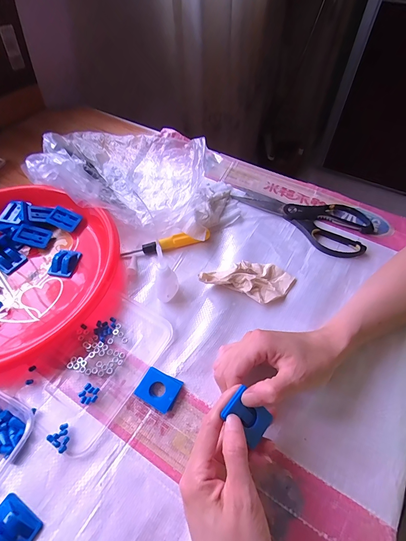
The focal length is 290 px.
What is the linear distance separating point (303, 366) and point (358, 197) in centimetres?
208.5

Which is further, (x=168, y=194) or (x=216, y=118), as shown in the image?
(x=216, y=118)

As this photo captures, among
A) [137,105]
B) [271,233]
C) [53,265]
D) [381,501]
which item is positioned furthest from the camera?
[137,105]

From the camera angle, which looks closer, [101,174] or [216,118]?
[101,174]

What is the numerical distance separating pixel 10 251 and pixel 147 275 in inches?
7.88

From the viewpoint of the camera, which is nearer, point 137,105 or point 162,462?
point 162,462

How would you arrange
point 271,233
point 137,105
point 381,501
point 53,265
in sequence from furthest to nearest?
point 137,105 → point 271,233 → point 53,265 → point 381,501

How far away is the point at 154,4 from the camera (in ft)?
2.883

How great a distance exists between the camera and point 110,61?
3.382 ft

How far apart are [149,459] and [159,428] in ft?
0.091

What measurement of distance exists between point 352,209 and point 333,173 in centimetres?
163.9

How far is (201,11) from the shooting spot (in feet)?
2.816

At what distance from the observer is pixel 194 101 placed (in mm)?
1101

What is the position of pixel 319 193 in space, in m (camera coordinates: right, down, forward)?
(0.201, -0.132, 0.509)

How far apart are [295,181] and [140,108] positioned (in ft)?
2.871

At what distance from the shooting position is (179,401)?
32.1cm

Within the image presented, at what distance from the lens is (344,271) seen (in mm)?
418

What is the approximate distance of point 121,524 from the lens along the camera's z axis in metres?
0.262

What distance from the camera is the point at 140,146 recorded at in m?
0.489

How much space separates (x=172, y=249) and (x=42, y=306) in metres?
0.194

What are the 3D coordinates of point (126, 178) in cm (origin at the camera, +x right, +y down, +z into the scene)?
(-12.6, -15.3, 48.6)

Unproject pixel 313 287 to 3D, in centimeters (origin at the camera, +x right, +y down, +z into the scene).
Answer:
(15.0, 2.2, 40.0)

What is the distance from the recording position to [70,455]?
0.293m
